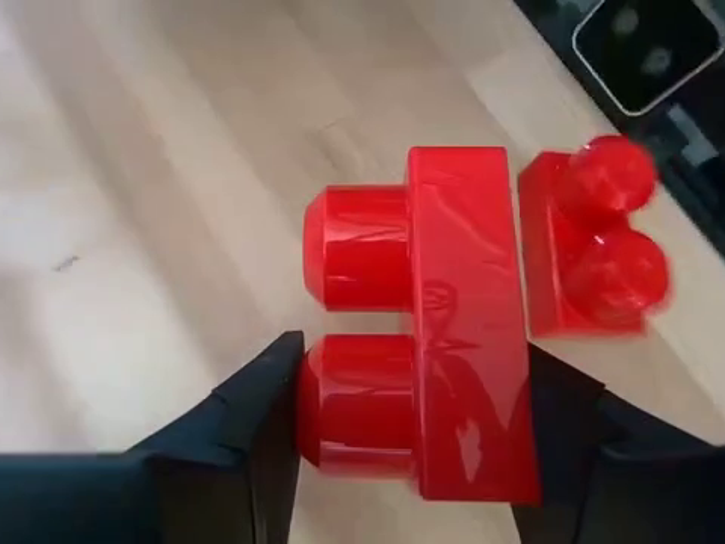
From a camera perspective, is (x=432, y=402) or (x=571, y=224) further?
(x=571, y=224)

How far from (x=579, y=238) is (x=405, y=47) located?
0.103 metres

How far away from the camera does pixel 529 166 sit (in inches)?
7.11

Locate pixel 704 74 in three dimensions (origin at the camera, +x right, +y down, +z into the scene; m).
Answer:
(0.116, -0.067, 0.170)

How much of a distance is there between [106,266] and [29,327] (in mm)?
28

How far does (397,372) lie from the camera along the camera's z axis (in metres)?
0.083

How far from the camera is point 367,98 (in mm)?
187

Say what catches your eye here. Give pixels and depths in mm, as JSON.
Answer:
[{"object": "stud", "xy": [314, 423], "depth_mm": 82}, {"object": "red two-stud brick", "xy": [437, 316], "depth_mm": 82}]

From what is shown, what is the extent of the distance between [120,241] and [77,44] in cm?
7.9

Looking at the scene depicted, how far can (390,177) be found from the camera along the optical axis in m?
0.179

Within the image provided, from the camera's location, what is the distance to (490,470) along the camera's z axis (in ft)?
0.248

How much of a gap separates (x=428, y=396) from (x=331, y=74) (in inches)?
5.79

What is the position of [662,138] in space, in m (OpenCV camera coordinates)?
(0.121, -0.054, 0.202)

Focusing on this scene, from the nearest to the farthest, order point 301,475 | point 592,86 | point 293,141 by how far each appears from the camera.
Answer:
point 301,475 < point 293,141 < point 592,86

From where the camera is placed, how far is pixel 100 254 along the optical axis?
0.152 m

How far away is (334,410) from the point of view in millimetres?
82

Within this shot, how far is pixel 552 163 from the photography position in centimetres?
16.8

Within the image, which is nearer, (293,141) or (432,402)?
(432,402)
